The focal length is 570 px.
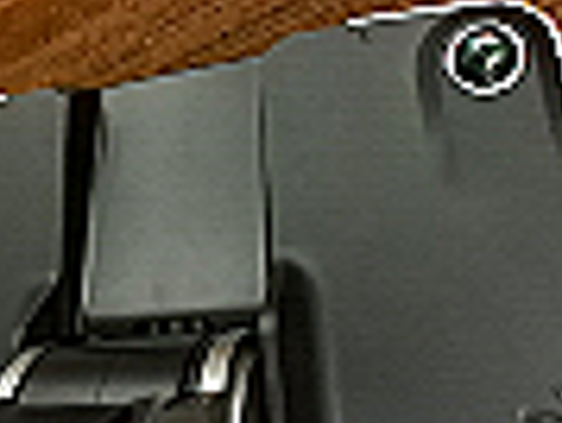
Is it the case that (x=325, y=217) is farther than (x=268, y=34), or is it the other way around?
(x=268, y=34)

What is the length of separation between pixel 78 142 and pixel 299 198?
22.4cm

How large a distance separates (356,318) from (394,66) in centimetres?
18.8

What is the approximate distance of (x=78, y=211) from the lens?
50.7 centimetres

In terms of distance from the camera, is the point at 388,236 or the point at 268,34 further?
the point at 268,34

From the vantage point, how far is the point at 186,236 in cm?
48.2

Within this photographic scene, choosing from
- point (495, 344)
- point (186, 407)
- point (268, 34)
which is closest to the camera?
point (186, 407)

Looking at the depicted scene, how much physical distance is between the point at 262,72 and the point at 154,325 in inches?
8.85

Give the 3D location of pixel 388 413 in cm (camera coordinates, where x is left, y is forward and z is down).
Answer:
(-7.1, 38.9, 13.4)

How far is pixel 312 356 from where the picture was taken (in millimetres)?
404

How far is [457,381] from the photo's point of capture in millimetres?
385

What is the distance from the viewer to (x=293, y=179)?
43.7 cm

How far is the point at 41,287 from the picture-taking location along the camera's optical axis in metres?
0.489

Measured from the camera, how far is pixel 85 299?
0.493 m

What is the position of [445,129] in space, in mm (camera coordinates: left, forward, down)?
(-118, 410, -59)

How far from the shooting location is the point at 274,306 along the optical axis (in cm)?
41.6

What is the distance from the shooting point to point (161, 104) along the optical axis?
516mm

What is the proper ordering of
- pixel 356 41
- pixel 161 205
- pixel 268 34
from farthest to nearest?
1. pixel 268 34
2. pixel 161 205
3. pixel 356 41

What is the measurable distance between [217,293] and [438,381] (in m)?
0.176

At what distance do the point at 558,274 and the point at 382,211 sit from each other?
0.396 feet

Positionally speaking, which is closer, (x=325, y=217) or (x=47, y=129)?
(x=325, y=217)

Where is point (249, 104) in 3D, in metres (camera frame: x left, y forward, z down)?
(0.027, 0.485, -0.093)
